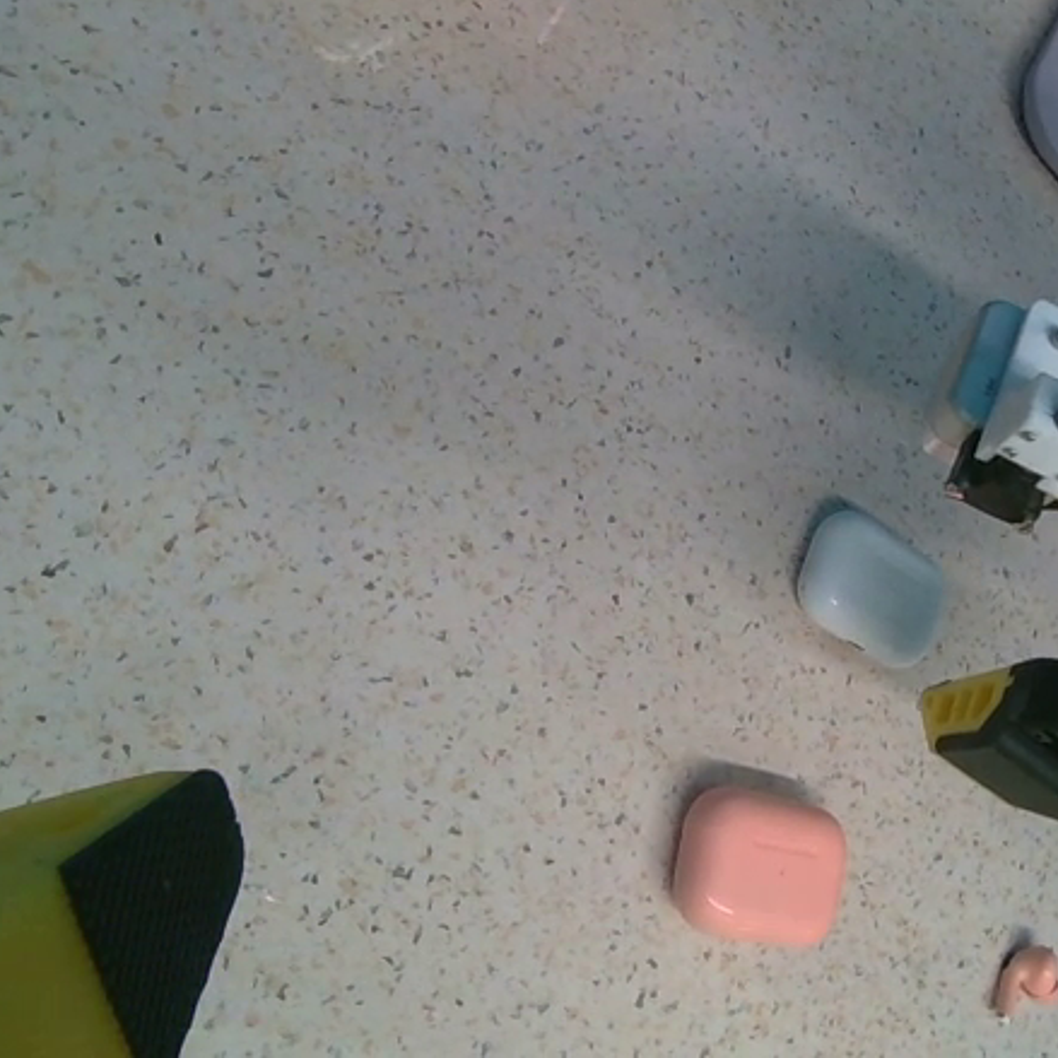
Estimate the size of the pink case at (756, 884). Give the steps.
Physical span ~ 4.3 cm
Edges: (746, 939), (774, 797)
Apparent span = sqrt((774 - 746)**2 + (939 - 797)**2) = 145 px
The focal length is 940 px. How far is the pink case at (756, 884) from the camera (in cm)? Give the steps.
Distance = focal length * physical span / apparent span = 940 * 4.3 / 145 = 27.9 cm
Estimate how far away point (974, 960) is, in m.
0.351
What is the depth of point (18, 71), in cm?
24.9
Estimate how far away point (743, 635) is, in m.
0.328
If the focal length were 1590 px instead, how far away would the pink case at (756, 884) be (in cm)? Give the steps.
Distance = focal length * physical span / apparent span = 1590 * 4.3 / 145 = 47.2 cm
